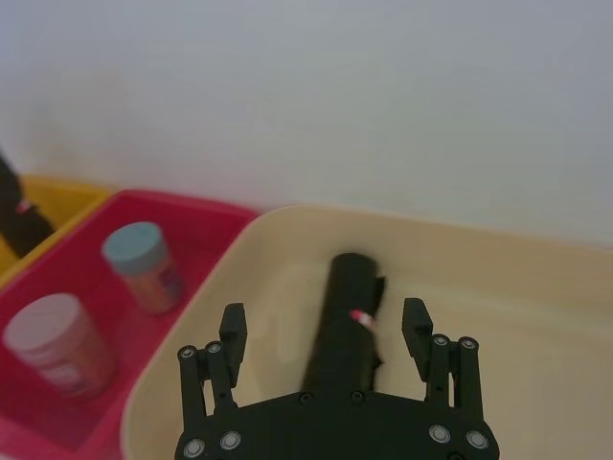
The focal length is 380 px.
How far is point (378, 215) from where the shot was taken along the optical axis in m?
0.331

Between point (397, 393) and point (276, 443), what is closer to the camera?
point (276, 443)

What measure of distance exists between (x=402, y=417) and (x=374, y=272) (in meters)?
0.242

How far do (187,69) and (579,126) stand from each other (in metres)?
0.295

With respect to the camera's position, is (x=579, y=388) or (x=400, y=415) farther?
(x=579, y=388)

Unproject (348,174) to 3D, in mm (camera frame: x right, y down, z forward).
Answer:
(35, -48, 332)

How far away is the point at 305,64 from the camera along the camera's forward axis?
0.276 meters

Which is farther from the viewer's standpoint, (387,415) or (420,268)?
(420,268)

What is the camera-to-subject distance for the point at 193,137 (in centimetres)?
36.7

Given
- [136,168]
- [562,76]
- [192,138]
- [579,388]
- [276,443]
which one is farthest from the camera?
[136,168]

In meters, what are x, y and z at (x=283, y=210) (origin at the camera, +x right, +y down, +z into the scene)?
(-0.022, -0.018, 0.349)

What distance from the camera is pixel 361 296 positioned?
31.5 centimetres

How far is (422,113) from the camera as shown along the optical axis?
0.269 meters

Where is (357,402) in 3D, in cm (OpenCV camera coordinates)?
(1.5, 5.1, 11.1)

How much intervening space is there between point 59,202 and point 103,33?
239mm

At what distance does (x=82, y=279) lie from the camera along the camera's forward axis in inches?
15.37

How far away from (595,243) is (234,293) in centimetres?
29.2

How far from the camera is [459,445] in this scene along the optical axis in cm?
9.8

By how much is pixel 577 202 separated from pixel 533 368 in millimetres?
134

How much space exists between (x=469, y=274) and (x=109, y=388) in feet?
1.080

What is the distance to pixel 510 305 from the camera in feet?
1.092

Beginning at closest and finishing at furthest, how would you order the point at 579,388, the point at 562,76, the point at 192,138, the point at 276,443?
the point at 276,443 → the point at 562,76 → the point at 579,388 → the point at 192,138

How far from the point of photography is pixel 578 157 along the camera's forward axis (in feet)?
0.821
